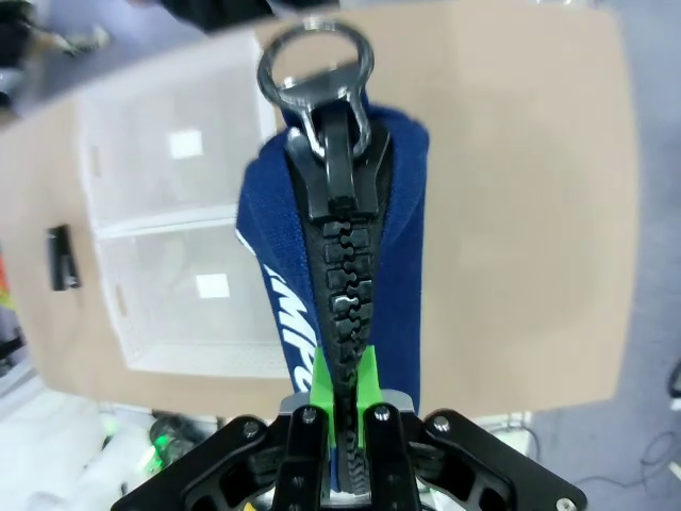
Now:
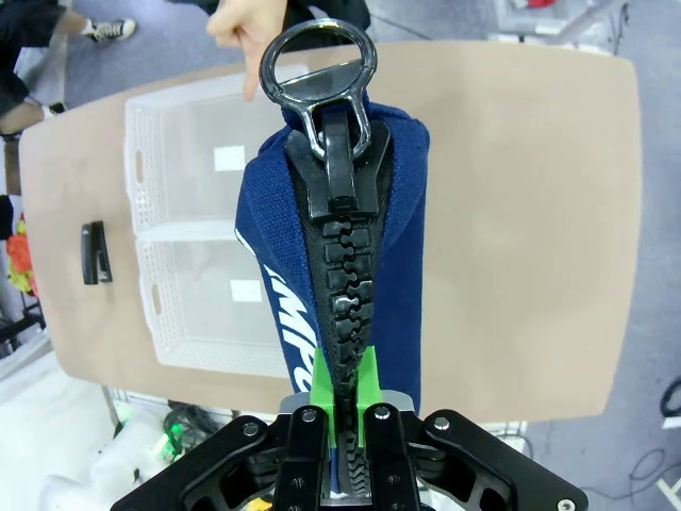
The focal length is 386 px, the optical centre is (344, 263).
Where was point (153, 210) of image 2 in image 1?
[113, 205]
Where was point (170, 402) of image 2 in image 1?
[154, 412]
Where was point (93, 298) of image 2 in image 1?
[62, 305]
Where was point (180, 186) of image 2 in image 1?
[139, 179]
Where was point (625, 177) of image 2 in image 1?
[616, 134]
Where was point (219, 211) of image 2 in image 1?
[179, 201]
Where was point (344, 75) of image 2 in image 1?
moved
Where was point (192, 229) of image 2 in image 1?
[150, 221]
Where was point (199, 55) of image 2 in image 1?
hidden
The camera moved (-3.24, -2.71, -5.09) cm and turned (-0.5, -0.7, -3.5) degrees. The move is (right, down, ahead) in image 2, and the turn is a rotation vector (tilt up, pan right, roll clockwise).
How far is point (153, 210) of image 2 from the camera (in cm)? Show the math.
Same point in image 1: (113, 205)
Lens distortion: too large to triangulate
Estimated depth ≈ 55.8 cm
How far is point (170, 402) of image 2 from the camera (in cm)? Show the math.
Same point in image 1: (154, 412)
Lens distortion: too large to triangulate
Estimated depth ≈ 84.0 cm
